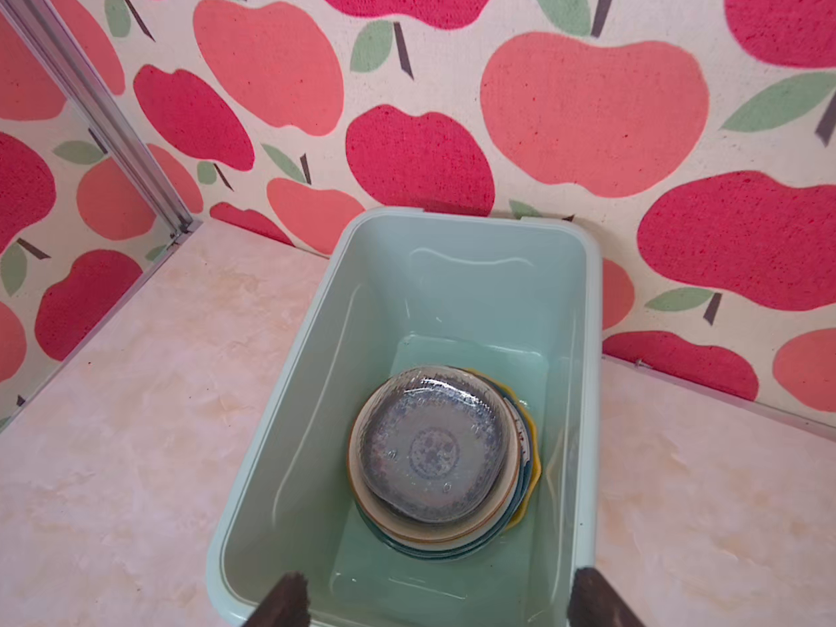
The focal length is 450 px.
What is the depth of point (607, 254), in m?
0.482
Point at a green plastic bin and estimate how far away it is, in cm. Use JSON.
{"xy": [289, 442], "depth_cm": 37.7}
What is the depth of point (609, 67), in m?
0.352
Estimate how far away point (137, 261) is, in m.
0.786
